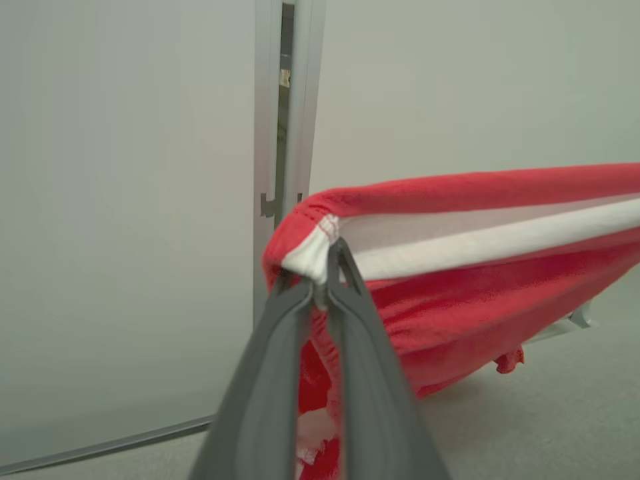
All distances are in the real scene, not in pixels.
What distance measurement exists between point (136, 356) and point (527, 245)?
52.6 cm

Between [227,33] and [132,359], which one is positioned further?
[132,359]

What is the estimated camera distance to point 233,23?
13.81 inches

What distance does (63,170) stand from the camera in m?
0.349

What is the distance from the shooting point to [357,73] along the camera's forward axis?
16.71 inches

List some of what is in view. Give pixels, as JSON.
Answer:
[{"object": "garment", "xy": [482, 281]}]

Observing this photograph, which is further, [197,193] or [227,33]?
[197,193]

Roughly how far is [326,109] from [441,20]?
203mm

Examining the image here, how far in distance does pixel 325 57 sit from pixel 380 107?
0.343 feet

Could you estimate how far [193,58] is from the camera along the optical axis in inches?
13.82

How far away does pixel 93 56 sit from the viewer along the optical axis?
1.039 feet

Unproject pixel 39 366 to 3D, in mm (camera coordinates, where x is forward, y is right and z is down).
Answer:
(430, -393, 178)

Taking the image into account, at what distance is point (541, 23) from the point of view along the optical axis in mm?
494

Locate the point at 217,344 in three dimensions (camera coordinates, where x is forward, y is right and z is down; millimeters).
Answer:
(520, -165, 168)

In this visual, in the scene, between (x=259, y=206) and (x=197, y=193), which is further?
(x=259, y=206)

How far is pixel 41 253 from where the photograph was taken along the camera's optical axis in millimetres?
374

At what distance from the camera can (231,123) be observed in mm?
394

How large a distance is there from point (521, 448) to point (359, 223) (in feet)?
1.089
